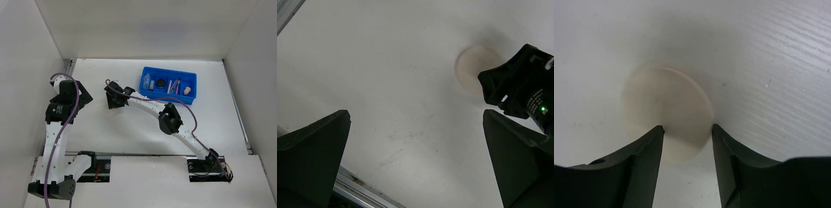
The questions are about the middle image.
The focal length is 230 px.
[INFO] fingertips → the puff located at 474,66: 27.7 centimeters
